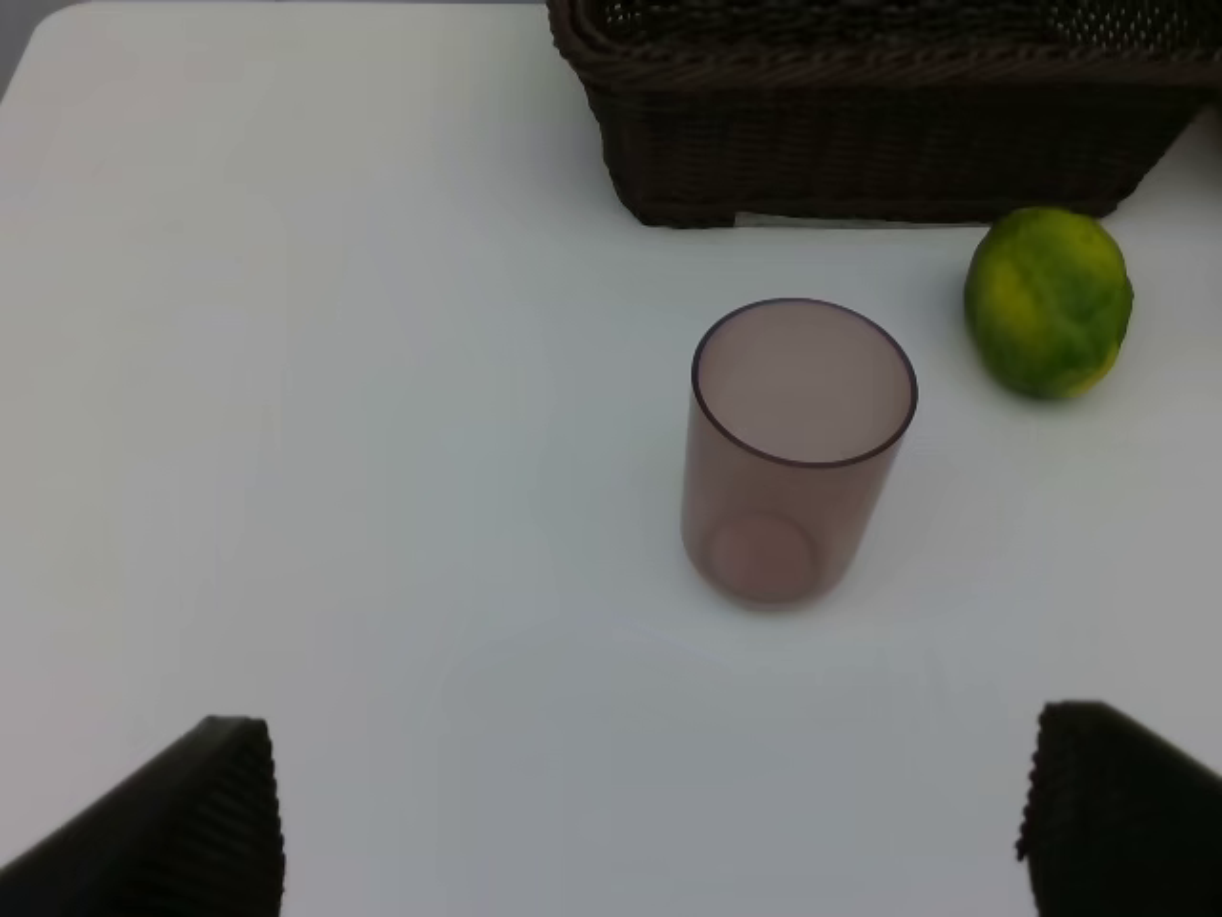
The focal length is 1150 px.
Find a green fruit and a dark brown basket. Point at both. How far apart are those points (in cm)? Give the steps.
Green fruit: pixel (1049, 298), depth ≈ 43.0 cm
Dark brown basket: pixel (879, 161), depth ≈ 48.9 cm
Gap in the image plane ≈ 8.3 cm
Depth gap = 48.9 - 43.0 = 5.9 cm
Straight-line distance = √(gap in the image plane² + depth gap²) = √(8.3² + 5.9²) = 10.2 cm
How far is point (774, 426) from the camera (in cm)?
37.1
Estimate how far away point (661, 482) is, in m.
0.44
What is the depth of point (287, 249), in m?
0.52
